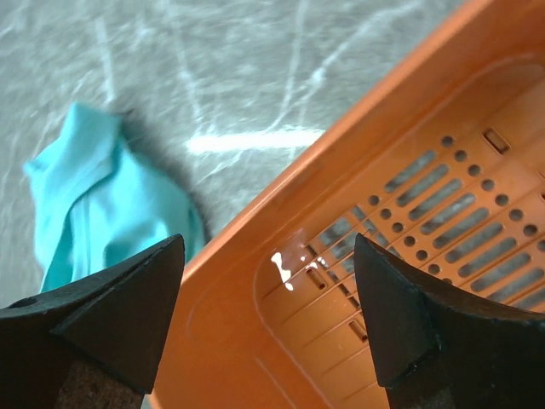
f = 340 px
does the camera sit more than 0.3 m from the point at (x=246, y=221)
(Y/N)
N

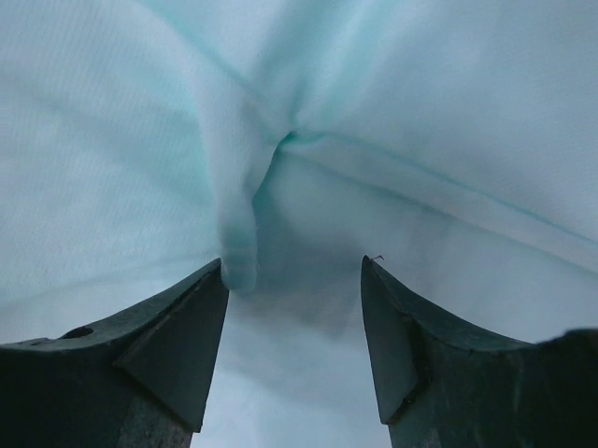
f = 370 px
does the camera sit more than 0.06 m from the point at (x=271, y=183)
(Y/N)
Y

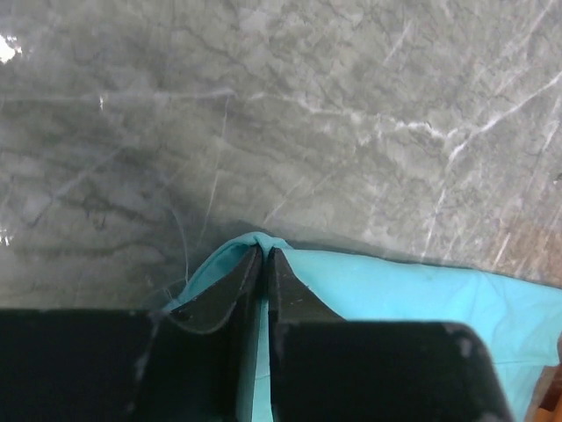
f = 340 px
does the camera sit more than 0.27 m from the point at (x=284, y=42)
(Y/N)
N

